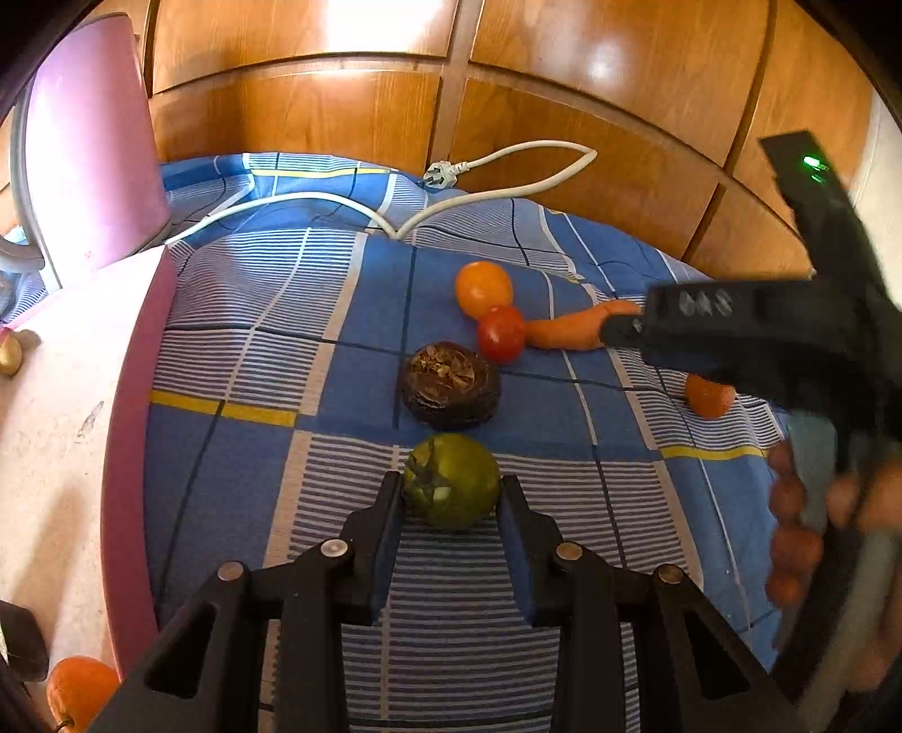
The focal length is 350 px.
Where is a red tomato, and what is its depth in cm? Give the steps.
Pixel: (500, 333)
Endpoints: (501, 306), (501, 365)
Apparent span = 365 - 306 = 59 px
Actual span ≈ 3.0 cm
Depth = focal length · actual span / apparent span = 350 · 3.0 / 59 = 17.8 cm
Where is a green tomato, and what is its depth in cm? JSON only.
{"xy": [451, 480], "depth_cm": 10.1}
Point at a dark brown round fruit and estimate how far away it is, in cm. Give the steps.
Pixel: (450, 385)
Endpoints: (404, 364), (495, 410)
Apparent span = √((495 - 404)² + (410 - 364)²) = 102 px
Actual span ≈ 4.2 cm
Depth = focal length · actual span / apparent span = 350 · 4.2 / 102 = 14.4 cm
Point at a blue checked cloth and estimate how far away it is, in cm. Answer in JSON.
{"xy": [271, 361], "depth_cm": 14.6}
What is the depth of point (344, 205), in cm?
28.0
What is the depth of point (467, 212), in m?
0.295
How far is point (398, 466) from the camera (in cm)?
12.9
